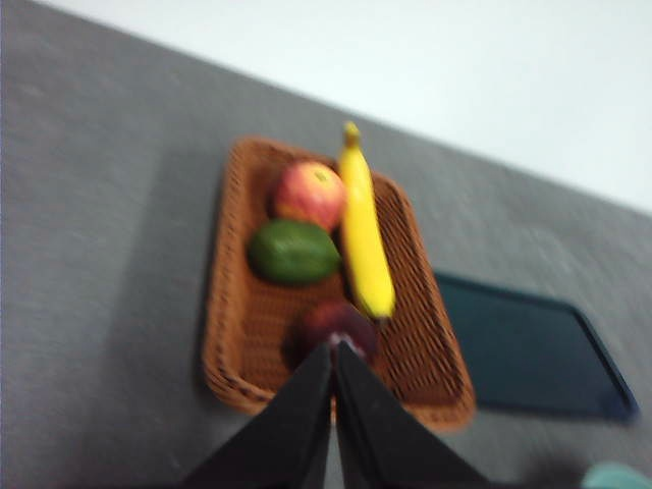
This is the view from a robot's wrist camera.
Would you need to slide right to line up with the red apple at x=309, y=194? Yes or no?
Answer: No
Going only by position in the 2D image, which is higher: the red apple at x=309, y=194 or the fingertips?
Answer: The red apple at x=309, y=194
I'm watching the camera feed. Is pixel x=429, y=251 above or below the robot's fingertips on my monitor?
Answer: Above
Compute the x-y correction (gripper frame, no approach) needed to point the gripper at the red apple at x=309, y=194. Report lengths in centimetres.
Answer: left 2.3, down 3.2
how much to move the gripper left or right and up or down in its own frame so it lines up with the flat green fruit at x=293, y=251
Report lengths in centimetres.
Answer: left 3.4, down 6.6
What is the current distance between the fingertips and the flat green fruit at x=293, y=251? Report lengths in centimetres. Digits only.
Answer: 25.9
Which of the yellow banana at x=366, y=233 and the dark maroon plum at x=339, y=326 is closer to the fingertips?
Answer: dark maroon plum
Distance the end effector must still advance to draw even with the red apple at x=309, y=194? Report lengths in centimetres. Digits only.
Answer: 30.4
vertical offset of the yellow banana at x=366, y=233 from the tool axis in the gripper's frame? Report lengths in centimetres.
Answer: down 7.4
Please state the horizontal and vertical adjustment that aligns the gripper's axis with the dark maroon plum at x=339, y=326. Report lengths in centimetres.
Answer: right 0.3, down 10.0
